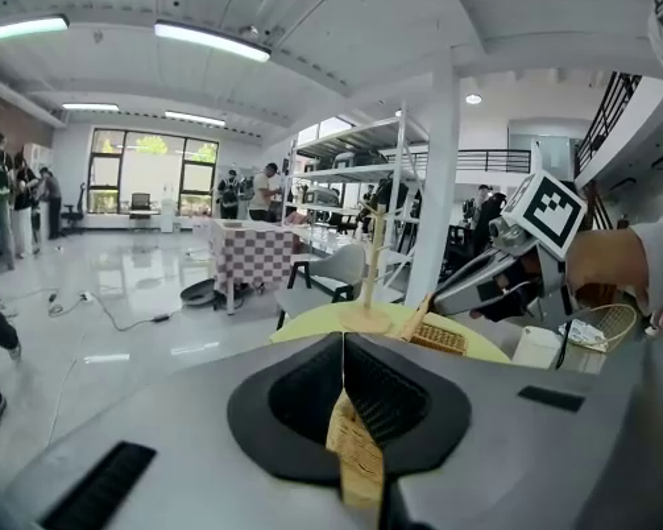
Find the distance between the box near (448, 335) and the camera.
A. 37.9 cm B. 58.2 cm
A. 37.9 cm
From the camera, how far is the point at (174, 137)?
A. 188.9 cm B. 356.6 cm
B. 356.6 cm
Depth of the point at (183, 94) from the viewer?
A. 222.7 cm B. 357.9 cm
A. 222.7 cm
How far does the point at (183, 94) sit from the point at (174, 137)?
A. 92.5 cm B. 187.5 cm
B. 187.5 cm
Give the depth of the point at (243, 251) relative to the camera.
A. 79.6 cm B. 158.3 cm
B. 158.3 cm
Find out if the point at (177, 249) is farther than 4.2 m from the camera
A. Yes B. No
B. No
